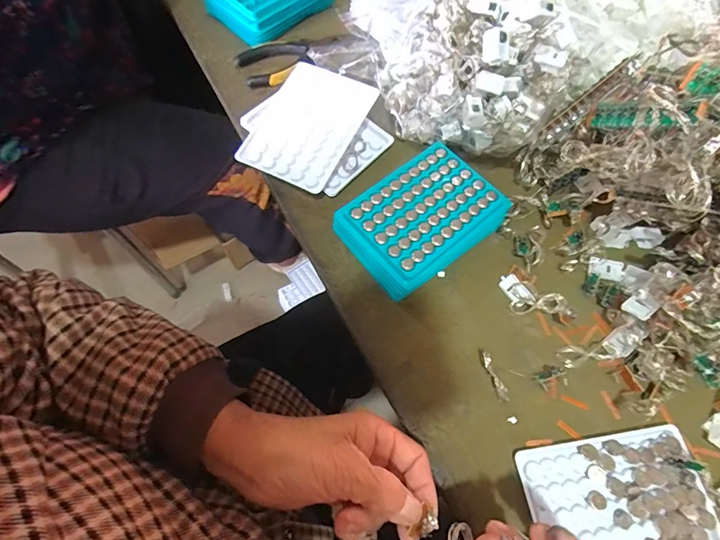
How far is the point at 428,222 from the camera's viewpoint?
342 millimetres

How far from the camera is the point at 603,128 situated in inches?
14.30

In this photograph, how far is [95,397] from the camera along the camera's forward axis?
25.5 centimetres

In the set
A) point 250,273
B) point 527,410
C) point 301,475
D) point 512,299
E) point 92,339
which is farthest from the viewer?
point 250,273

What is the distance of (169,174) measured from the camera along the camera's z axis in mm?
602

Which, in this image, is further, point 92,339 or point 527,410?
point 527,410

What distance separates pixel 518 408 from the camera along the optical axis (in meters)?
0.312

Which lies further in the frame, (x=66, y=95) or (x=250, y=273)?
(x=250, y=273)

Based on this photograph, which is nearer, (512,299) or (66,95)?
(512,299)

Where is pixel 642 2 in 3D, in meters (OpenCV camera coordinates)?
(0.340, -0.323, 0.483)

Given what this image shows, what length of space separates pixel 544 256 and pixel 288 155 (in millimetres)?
256

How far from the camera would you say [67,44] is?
498 millimetres

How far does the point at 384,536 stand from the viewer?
43.3cm

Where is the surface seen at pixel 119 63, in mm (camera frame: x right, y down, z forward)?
(-355, -305, 592)

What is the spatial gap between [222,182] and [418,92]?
1.228 feet

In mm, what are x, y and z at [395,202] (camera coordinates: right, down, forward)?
(31, -59, 351)

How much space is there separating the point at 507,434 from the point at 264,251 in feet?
2.138

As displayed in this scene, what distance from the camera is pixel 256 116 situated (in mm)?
408

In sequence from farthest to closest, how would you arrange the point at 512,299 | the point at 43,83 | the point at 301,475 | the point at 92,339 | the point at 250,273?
the point at 250,273, the point at 43,83, the point at 512,299, the point at 92,339, the point at 301,475

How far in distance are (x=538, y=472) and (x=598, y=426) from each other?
0.061 metres

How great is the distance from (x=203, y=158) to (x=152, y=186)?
0.085 m

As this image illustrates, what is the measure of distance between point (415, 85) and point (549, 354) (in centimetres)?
28.2

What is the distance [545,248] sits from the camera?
36.8cm
